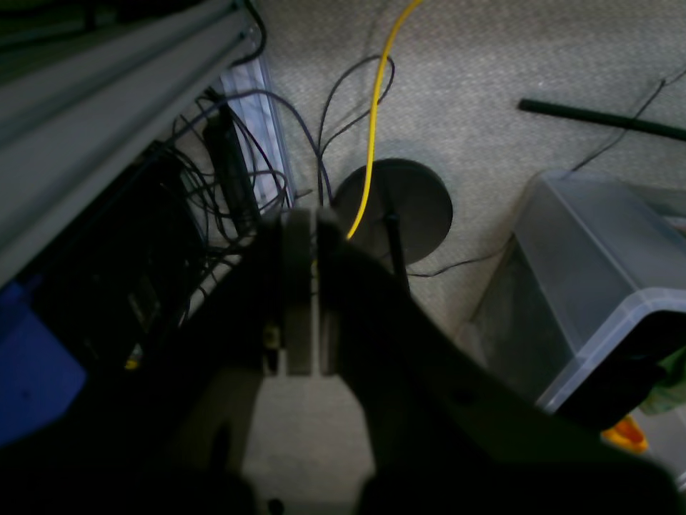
### Depth of point <44, 89> from the viewer? [inches] Number only.
6.7

### Is point <201, 151> nearer the camera than point <139, 278>, or is it the reverse?
point <139, 278>

### Tell me the distance between the camera and point <216, 193>. [inches] Number only.
28.4

### For this image, determine the depth of point <539, 106>. [inches] Number only.
24.9

### how about point <585, 61>, is it farther than 12 in from the camera
Yes or no?
Yes

### Give the depth of point <557, 223> relative to the camera. [inches] Number only.
25.2

